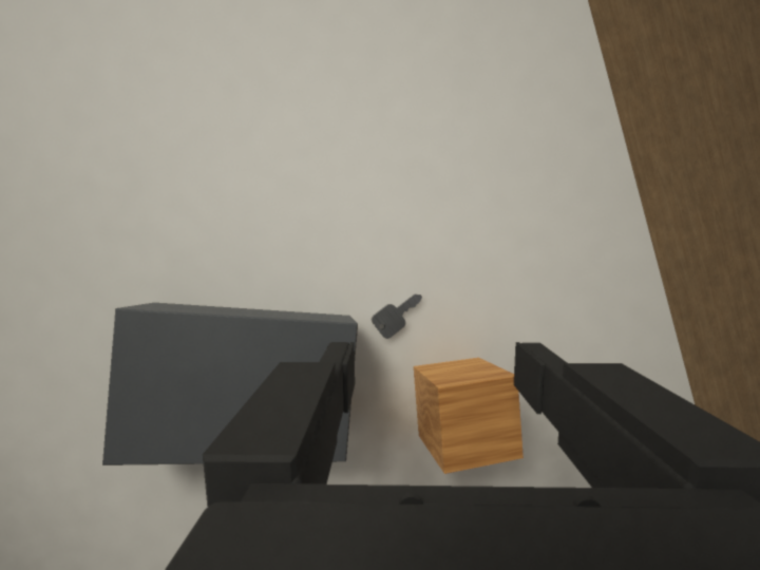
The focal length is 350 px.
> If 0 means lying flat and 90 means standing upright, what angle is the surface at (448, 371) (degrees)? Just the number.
90
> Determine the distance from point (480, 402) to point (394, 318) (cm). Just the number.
7
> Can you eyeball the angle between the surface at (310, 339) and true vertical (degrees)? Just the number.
90
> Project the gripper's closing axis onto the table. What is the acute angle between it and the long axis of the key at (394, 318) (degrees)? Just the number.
36
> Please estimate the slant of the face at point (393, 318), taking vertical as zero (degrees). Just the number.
90
